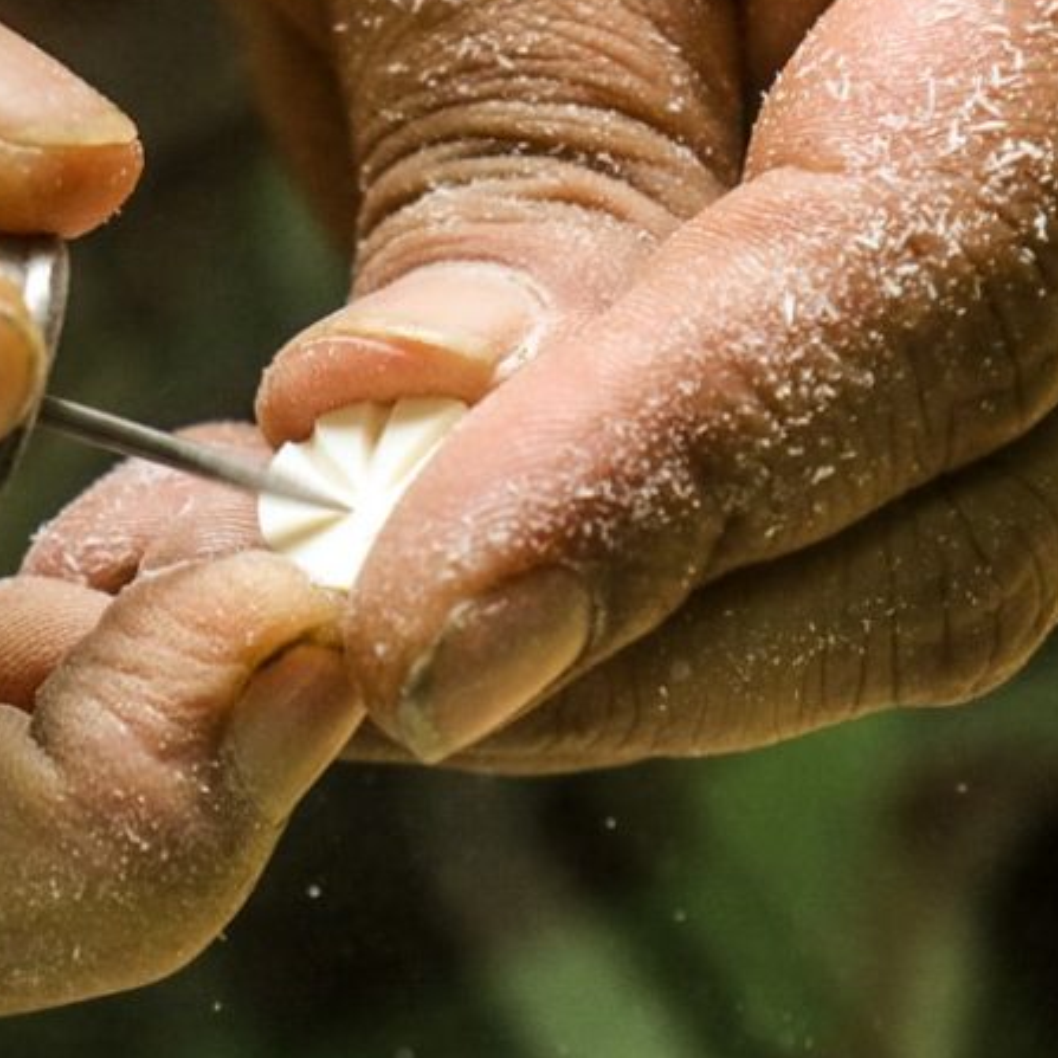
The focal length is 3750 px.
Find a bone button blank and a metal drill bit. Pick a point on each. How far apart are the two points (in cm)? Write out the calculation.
Bone button blank: pixel (356, 476), depth ≈ 27.7 cm
Metal drill bit: pixel (173, 453), depth ≈ 27.0 cm
Difference in the image plane ≈ 1.4 cm
Depth difference = 27.7 - 27.0 = 0.7 cm
Total distance = √(difference in the image plane² + depth difference²) = √(1.4² + 0.7²) = 1.6 cm
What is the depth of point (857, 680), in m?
0.288
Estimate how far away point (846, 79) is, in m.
0.271
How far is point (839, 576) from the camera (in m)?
0.280
